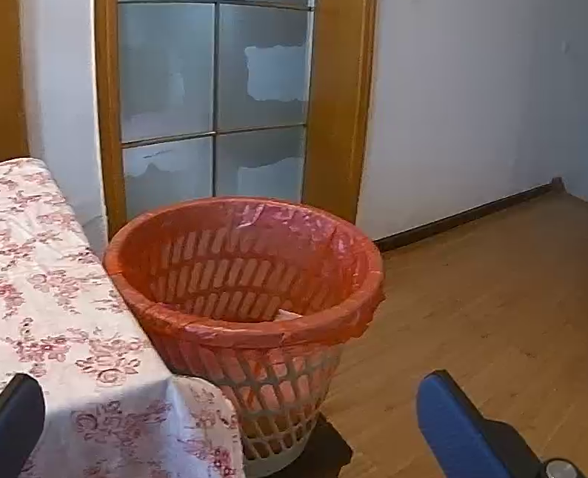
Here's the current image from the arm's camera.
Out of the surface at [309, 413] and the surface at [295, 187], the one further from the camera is the surface at [295, 187].
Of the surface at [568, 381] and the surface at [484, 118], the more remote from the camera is the surface at [484, 118].
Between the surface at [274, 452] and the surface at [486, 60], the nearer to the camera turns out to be the surface at [274, 452].
